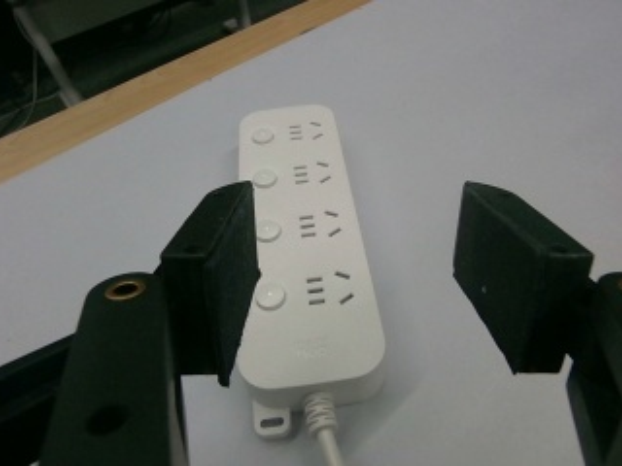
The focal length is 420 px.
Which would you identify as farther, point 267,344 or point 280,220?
point 280,220

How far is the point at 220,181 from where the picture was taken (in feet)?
1.02

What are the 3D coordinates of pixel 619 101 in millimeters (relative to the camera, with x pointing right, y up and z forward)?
(250, 107, 330)

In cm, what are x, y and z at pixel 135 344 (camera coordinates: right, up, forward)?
(-2.6, -1.7, 6.3)

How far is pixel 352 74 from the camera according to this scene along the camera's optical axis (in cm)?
39.0

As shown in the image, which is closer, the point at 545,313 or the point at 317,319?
the point at 545,313

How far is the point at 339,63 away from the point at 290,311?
0.29 metres

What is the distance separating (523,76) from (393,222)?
0.687 feet

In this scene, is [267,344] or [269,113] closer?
[267,344]

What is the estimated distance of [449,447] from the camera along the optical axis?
18.6 cm

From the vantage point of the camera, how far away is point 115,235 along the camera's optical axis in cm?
28.8

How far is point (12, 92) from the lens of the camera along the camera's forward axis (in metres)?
1.51

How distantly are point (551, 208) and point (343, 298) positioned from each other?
0.524ft

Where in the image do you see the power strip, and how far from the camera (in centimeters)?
(306, 233), 23.5 centimeters

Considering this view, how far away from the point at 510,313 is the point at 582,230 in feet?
0.70

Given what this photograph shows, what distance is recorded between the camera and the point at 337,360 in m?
0.19

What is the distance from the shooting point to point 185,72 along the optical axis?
0.45 metres

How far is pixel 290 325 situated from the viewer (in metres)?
0.20
